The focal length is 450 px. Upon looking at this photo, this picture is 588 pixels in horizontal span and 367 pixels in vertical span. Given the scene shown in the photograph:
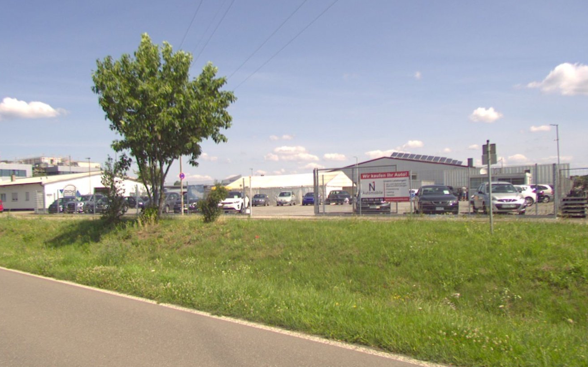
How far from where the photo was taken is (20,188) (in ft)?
217

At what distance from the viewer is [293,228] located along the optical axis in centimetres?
1180

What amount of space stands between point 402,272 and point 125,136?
35.2 ft

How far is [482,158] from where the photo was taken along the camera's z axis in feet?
30.7

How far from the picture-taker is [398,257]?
338 inches

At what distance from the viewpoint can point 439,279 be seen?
25.2 feet

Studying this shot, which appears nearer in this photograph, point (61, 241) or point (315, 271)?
point (315, 271)

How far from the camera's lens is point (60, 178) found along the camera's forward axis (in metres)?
73.8

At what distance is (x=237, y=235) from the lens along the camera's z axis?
12.0 meters

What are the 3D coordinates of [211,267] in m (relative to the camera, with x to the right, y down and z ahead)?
(-1.98, 1.95, 10.49)

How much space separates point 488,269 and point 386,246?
2.11m

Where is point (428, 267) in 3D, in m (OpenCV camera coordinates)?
(2.35, 1.44, 8.04)

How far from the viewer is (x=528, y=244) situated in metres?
8.08

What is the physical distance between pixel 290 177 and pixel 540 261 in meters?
51.8

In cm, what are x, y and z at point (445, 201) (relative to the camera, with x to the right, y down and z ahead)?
(686, 84, 2098)

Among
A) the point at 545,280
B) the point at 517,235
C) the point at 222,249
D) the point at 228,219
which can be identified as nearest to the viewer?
the point at 545,280

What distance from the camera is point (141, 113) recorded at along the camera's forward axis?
15367 mm

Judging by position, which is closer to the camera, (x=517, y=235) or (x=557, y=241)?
(x=557, y=241)

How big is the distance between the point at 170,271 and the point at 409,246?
17.6ft

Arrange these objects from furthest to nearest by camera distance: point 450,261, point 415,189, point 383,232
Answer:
point 415,189, point 383,232, point 450,261

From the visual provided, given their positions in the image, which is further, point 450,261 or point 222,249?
point 222,249

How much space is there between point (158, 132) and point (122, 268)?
6.94m

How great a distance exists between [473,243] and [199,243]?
713 cm
